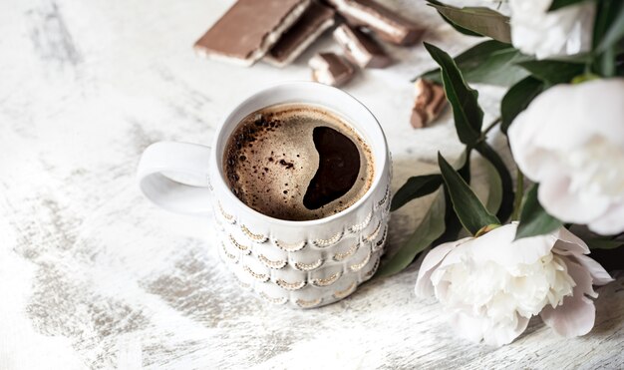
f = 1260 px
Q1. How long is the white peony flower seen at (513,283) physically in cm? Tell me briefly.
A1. The overall length of the white peony flower seen at (513,283) works out to 9.4 cm.

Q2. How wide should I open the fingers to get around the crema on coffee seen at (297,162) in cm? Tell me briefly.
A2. The crema on coffee seen at (297,162) is roughly 7.5 cm across.

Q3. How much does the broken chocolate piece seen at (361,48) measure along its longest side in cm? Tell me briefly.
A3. The maximum extent of the broken chocolate piece seen at (361,48) is roughly 3.7 cm.

